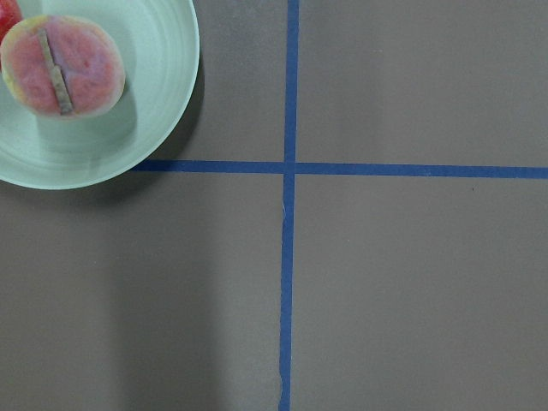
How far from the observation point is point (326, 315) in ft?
1.168

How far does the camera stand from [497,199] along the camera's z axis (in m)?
0.360

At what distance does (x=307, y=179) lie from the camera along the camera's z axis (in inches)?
13.89

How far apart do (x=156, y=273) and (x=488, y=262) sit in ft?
0.986

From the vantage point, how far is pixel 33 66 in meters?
0.266

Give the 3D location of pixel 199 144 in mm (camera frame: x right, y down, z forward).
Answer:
(-66, -53, 348)

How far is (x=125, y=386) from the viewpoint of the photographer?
0.350 meters

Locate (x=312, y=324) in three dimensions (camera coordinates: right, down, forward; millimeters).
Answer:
(34, 109, 356)

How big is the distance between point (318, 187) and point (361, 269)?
8.4 cm

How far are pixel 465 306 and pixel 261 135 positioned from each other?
0.242 m

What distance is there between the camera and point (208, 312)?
1.154ft

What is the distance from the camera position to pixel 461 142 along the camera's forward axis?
358mm

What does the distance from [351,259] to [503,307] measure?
14.9cm

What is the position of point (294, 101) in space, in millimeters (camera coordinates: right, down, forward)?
(18, -91, 351)

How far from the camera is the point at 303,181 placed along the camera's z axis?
1.157 ft

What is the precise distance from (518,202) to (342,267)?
0.565ft

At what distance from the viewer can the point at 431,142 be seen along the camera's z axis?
356 mm

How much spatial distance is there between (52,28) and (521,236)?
41.6 centimetres
